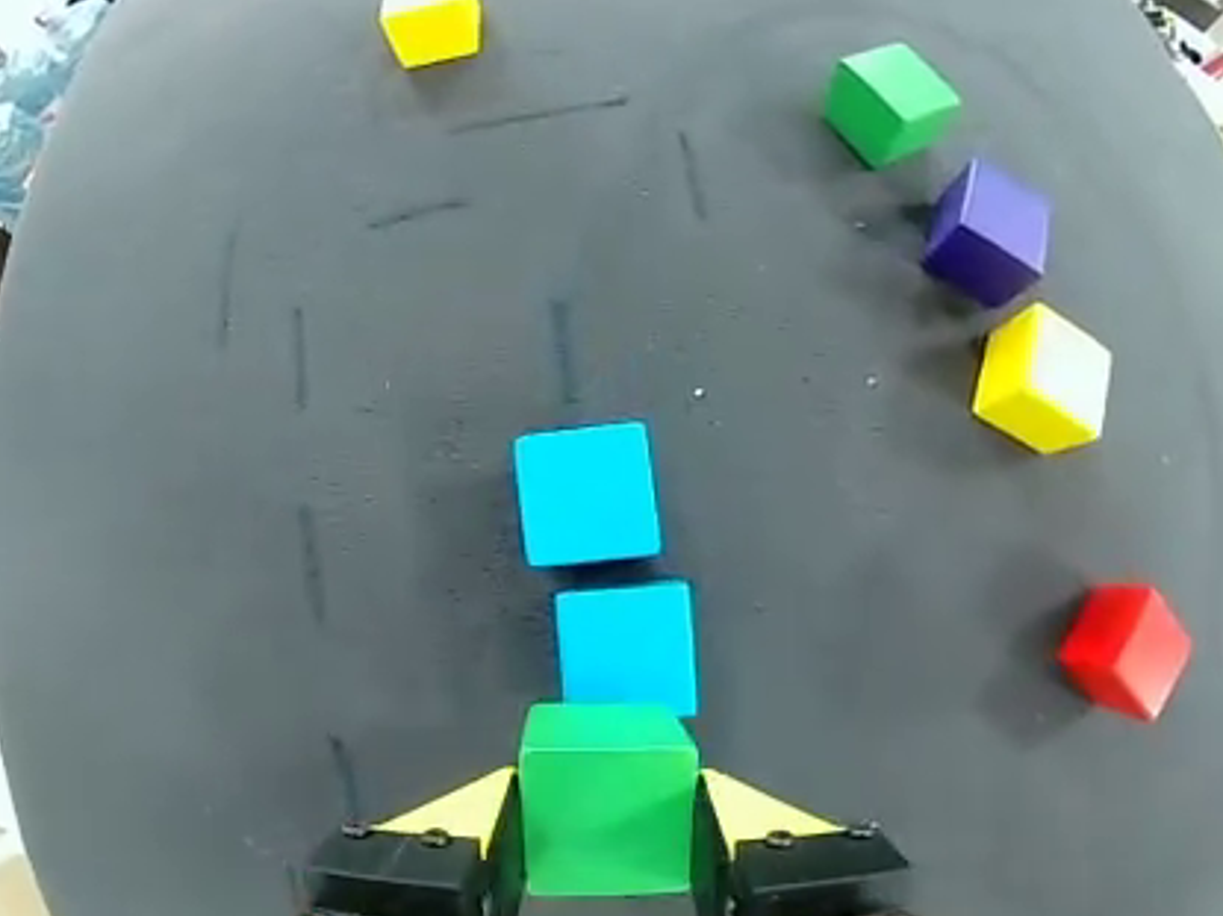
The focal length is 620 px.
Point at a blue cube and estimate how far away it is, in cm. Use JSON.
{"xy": [587, 484], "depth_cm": 13.6}
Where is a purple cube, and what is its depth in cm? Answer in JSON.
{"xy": [985, 248], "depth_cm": 13.7}
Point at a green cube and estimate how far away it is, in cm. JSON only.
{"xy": [608, 767], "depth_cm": 9.6}
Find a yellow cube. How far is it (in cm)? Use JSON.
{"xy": [1038, 396], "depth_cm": 13.1}
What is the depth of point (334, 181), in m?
0.17
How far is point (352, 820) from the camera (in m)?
0.17
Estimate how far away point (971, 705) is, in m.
0.16
